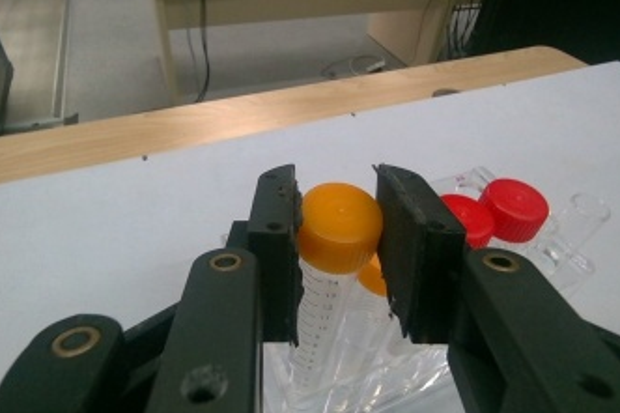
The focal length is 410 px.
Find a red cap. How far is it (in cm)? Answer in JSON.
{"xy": [516, 204], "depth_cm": 13.2}
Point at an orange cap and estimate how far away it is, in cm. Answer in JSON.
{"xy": [340, 230], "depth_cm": 9.7}
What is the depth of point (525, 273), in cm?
6.9
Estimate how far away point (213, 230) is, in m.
0.285
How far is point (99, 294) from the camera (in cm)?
24.4
